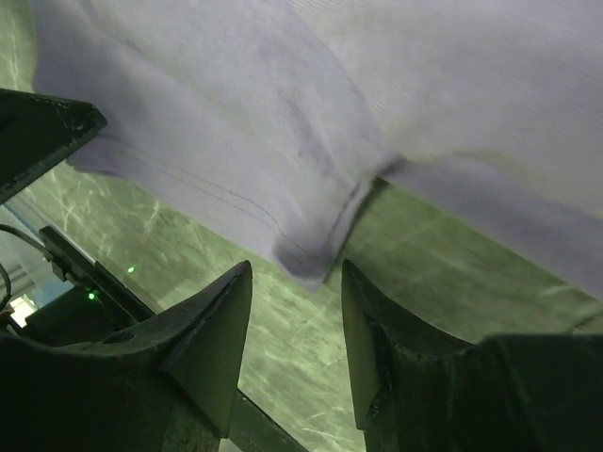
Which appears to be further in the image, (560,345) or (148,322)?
(148,322)

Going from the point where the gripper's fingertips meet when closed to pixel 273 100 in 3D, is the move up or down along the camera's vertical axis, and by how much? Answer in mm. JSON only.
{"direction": "up", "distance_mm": 56}

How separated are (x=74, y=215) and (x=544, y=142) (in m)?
0.350

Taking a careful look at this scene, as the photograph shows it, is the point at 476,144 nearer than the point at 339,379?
Yes

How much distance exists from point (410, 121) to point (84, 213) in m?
0.298

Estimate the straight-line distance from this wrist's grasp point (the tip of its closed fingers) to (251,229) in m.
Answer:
0.034

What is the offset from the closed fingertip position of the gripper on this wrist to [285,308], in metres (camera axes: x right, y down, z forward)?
(-0.007, 0.026, 0.045)

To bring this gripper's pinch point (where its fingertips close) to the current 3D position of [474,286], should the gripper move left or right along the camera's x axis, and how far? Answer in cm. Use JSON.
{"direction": "right", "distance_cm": 5.9}

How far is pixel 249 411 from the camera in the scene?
310 millimetres

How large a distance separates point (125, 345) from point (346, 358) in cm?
13.6

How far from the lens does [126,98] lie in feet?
0.573

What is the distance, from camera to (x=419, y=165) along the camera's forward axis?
0.330 feet

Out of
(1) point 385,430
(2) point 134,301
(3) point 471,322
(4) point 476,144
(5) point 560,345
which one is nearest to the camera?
(5) point 560,345

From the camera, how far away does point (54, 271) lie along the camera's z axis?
40.2 cm

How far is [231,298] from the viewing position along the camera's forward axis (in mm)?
109

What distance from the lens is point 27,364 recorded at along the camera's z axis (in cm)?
3.6

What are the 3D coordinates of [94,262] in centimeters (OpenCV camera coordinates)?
(-20.8, 3.7, 35.6)

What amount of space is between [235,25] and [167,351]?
0.289ft

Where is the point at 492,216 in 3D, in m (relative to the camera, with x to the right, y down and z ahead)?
(0.050, -0.002, 0.101)

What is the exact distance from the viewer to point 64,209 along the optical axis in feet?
1.077

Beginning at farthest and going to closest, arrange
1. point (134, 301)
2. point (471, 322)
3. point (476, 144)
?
point (134, 301), point (471, 322), point (476, 144)

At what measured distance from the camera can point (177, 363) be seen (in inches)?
2.61

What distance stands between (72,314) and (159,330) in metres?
0.319

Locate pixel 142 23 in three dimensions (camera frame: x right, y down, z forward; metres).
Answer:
(-0.059, -0.071, 0.130)

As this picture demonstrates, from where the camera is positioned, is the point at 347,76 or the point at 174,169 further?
the point at 174,169

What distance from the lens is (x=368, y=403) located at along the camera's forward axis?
0.078 m

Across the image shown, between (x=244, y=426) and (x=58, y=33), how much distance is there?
0.318 m
